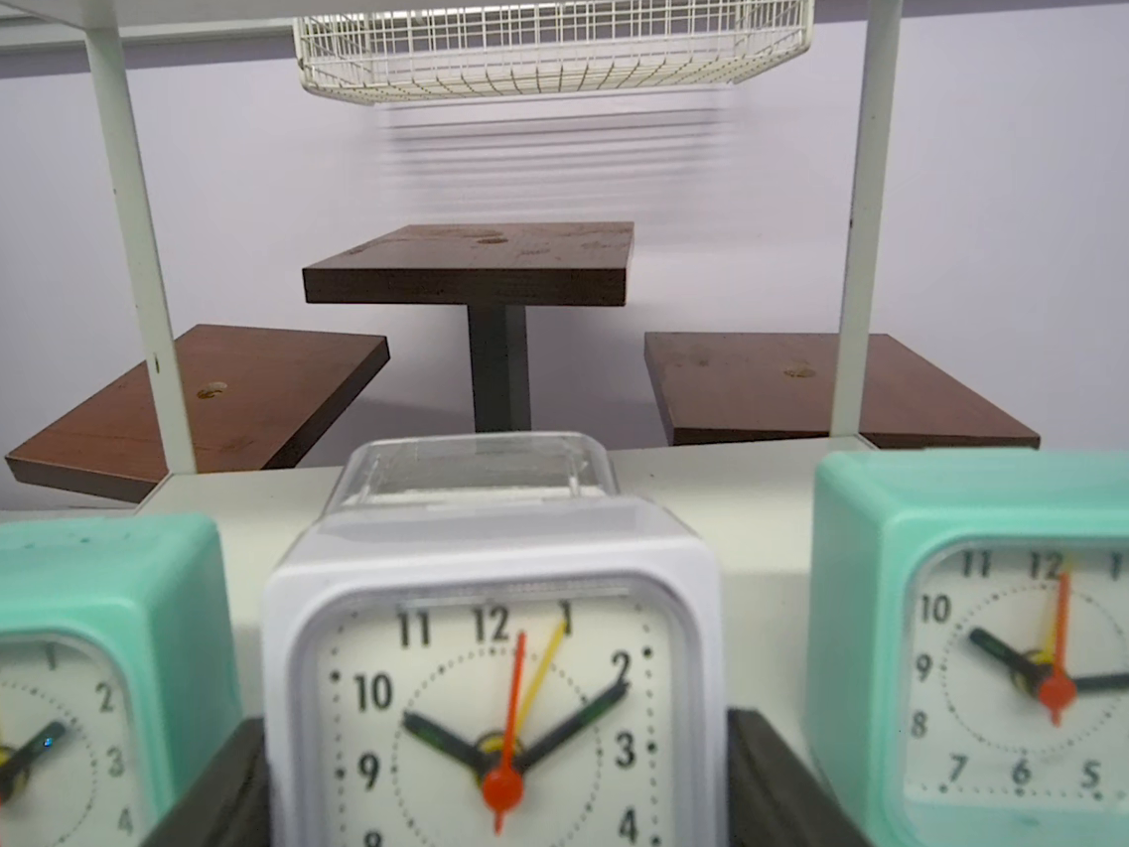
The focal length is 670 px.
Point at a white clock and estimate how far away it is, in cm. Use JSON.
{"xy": [497, 700], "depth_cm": 8.5}
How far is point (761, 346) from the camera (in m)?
0.41
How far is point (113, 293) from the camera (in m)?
0.57
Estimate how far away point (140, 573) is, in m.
0.10
